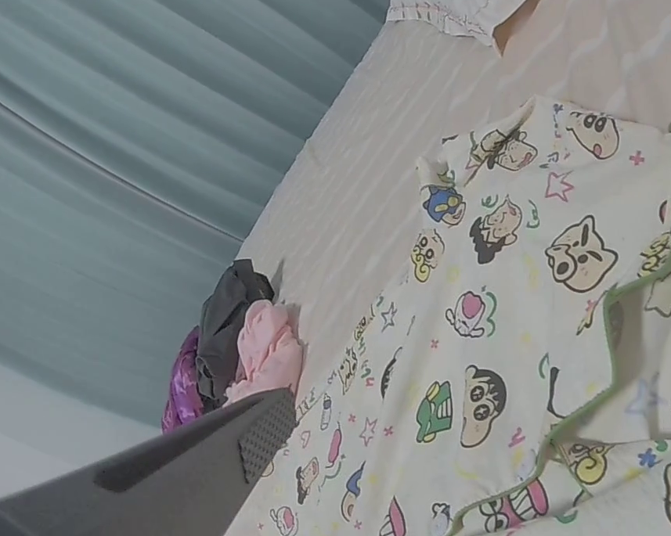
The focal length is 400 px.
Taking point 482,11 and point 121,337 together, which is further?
point 121,337

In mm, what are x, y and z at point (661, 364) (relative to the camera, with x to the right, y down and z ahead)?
(137, 50, 139)

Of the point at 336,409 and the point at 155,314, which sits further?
the point at 155,314

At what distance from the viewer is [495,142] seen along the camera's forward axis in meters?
0.314

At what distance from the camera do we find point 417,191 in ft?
1.492

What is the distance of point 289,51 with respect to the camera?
1468mm

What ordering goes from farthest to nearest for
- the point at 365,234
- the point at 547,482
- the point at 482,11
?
the point at 365,234, the point at 482,11, the point at 547,482

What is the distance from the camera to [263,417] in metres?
0.095

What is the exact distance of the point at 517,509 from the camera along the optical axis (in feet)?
0.637

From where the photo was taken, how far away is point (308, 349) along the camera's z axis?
579 millimetres

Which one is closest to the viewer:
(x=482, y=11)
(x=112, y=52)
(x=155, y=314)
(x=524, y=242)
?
(x=524, y=242)

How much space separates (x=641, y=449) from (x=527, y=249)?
6.04 inches

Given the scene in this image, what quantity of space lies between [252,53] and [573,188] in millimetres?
1552

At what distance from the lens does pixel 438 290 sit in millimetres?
339

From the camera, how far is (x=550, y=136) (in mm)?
257

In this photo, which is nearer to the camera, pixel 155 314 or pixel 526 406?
pixel 526 406

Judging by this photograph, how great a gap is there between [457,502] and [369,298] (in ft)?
0.844

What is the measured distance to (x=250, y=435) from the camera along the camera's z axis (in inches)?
3.58

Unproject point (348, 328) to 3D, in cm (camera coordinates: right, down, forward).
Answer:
(1.3, 7.0, 48.4)

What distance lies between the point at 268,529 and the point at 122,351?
2.176 meters

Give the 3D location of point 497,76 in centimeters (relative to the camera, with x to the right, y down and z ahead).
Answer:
(17.0, -21.0, 38.5)

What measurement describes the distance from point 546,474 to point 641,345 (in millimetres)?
86

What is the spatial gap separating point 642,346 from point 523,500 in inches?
4.24
